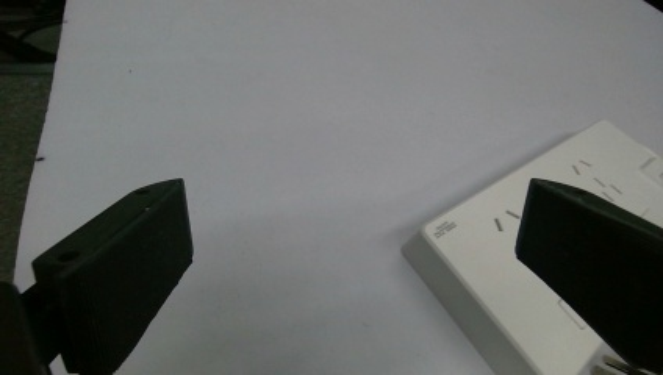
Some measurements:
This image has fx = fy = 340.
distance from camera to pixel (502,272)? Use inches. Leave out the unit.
6.4

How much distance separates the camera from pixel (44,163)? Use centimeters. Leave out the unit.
17.0

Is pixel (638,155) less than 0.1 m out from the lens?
No

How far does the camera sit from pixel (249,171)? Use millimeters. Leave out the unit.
196

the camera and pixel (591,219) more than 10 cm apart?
No

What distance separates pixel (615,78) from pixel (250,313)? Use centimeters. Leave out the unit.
44.2

